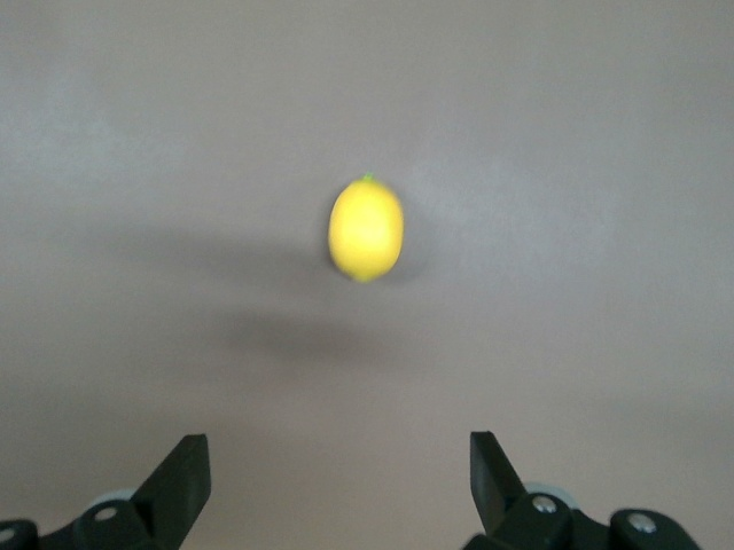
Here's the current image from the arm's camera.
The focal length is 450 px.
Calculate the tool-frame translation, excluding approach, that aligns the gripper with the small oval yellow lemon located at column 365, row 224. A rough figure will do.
right by 1cm, up by 8cm
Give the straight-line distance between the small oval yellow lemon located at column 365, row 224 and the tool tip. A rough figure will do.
21cm
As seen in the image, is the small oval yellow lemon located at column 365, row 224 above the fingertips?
yes
